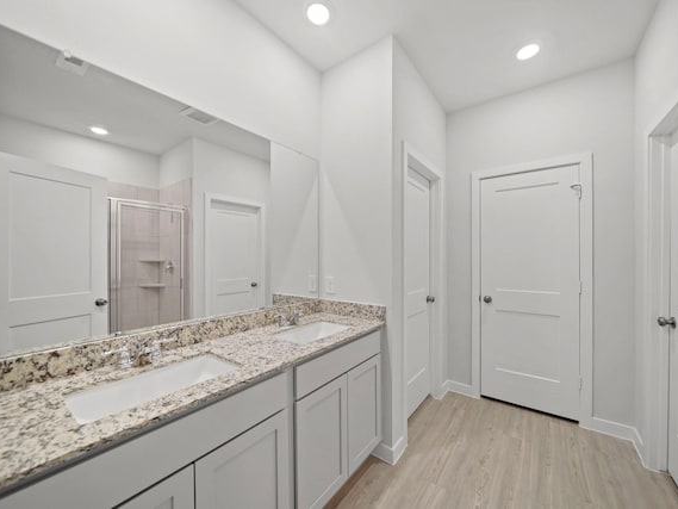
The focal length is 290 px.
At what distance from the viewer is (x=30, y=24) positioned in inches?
42.2

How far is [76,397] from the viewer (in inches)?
38.8

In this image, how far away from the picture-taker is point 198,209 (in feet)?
5.16

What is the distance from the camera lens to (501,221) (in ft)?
8.28

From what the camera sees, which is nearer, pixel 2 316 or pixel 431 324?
pixel 2 316

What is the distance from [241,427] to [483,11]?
2483mm

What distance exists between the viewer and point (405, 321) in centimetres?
206

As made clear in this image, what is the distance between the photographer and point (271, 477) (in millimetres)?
1158

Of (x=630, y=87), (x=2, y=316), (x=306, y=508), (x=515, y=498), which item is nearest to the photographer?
(x=2, y=316)

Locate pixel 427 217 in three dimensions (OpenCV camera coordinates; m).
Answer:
(0.83, -0.34, 2.67)

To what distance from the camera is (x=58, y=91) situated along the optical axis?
1156mm

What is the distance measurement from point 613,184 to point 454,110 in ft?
4.77

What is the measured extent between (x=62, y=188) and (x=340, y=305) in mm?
1566

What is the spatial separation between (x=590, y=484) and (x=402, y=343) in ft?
4.27

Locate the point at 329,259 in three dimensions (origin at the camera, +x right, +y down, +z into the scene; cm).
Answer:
(-7, 4, 219)

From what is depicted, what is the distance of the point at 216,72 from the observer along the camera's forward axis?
5.36 feet

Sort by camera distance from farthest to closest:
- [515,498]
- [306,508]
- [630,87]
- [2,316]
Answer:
[630,87] → [515,498] → [306,508] → [2,316]

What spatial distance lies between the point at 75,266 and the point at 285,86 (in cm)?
161

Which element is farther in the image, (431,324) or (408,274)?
(431,324)

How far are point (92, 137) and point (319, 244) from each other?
4.55ft

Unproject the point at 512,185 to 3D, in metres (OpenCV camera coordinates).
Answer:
(1.52, -0.60, 2.46)

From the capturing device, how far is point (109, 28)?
4.10 feet
